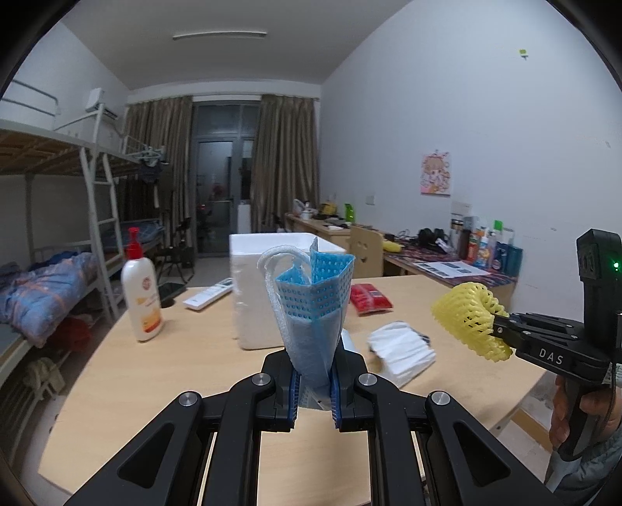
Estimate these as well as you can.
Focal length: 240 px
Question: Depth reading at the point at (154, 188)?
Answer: 2.68 m

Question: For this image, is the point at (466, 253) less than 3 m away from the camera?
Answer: yep

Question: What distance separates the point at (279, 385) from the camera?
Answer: 0.08 m

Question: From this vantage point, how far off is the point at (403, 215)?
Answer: 1.81 m

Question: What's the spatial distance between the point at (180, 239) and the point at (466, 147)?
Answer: 3.34 m

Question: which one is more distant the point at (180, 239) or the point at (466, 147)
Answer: the point at (180, 239)

